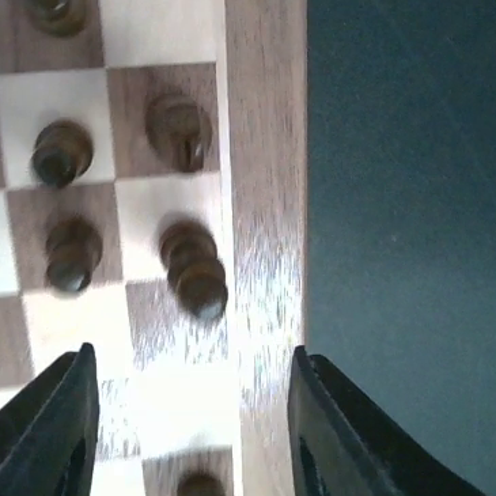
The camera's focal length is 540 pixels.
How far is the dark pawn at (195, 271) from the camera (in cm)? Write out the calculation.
Actual size ≈ 1.3 cm
Edge pixels: (169, 281), (220, 263)
Size in pixels = √((220 - 169)² + (281 - 263)²) = 54 px
Distance from the camera = focal length · actual size / size in pixels = 540 · 1.3 / 54 = 13.0 cm
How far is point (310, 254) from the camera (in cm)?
18.8
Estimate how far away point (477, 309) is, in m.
0.203
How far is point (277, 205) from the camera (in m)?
0.157
